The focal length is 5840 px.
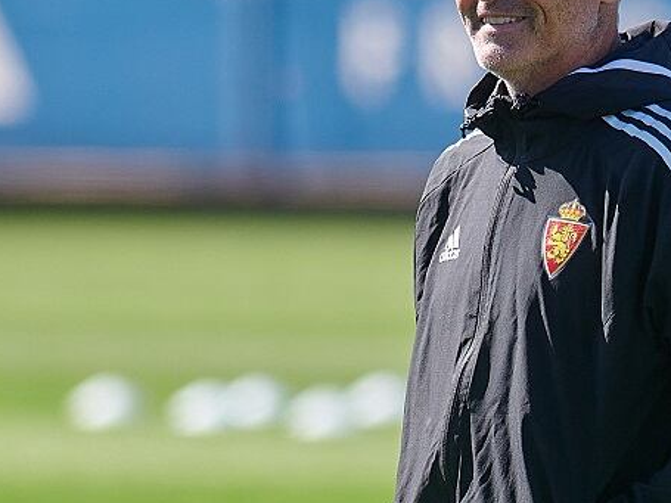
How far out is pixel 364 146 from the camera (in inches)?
2667

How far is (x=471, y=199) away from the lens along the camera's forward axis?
9.12 metres

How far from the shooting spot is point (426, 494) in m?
8.93

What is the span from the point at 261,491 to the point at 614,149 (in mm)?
16977

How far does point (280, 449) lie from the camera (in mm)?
28333

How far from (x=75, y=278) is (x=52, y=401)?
17406 millimetres

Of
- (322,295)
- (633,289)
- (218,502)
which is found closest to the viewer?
(633,289)

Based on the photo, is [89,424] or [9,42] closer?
[89,424]

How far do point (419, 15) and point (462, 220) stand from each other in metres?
58.9

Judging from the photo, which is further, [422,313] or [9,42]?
[9,42]

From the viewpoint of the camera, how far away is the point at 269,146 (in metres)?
68.1

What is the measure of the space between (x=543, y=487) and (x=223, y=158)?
59361mm

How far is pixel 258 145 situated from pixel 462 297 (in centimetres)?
5920

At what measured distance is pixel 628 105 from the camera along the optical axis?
8.69 meters

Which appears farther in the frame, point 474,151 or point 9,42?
point 9,42

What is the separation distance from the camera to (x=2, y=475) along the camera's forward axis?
86.5 feet

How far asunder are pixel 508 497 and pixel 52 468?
18.3 meters

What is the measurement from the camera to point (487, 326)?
8.79 meters

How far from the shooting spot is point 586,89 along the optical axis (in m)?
8.73

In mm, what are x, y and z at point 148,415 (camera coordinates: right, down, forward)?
(-993, 868, 30970)

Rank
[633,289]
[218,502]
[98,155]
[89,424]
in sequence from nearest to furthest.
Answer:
[633,289] → [218,502] → [89,424] → [98,155]

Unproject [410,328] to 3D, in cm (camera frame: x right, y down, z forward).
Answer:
(54, 55, 4166)

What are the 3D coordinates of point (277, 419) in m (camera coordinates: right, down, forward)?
(-0.30, 0.87, 30.38)
